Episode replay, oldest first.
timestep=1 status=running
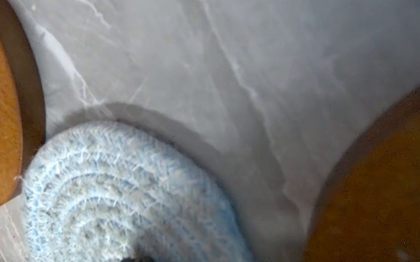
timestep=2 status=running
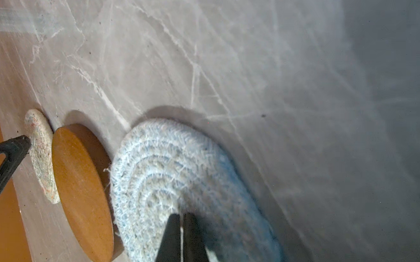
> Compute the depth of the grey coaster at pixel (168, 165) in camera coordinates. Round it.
around 10 cm
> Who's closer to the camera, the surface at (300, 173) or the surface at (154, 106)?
the surface at (300, 173)
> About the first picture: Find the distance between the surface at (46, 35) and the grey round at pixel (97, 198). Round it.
around 6 cm
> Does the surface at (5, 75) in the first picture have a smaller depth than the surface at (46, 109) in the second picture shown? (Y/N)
Y
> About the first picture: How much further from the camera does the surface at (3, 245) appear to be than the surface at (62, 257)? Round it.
around 4 cm
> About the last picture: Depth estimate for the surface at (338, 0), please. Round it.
around 5 cm
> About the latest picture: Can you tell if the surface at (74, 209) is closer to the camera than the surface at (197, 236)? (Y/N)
N
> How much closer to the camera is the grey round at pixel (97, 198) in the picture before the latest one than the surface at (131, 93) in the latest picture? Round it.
2 cm
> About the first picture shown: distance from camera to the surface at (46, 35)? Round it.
around 9 cm
